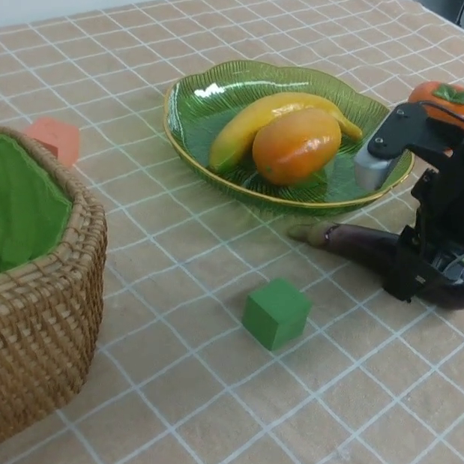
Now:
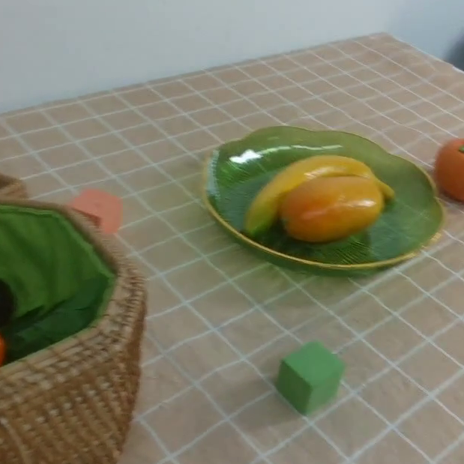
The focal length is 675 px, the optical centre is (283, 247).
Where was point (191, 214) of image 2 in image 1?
[154, 148]
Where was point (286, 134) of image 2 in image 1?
[252, 69]
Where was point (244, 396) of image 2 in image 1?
[209, 332]
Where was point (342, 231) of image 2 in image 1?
[310, 170]
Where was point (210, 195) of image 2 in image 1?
[173, 129]
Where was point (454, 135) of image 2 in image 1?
[423, 77]
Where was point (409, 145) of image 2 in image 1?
[378, 86]
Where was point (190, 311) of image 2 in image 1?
[154, 245]
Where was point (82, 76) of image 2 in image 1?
[37, 0]
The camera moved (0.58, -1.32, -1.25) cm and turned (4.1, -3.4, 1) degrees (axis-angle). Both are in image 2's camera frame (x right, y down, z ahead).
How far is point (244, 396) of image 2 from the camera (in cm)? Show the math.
Match in image 1: (209, 332)
Lens distortion: small
With the camera's turn undone = (209, 332) rotated by (-4.1, 3.4, -1) degrees = (251, 382)
Disparity in y = 382 − 396 = -14 px
Pixels from centre = 382 − 247 = 135 px
Depth = (focal length × move down − pixels from centre × move ahead) / disparity = (675 × (-1.32) − 135 × (-1.25)) / (-14) = (-891 − (-168.75)) / (-14) = -722.25 / (-14) = 51.6 cm
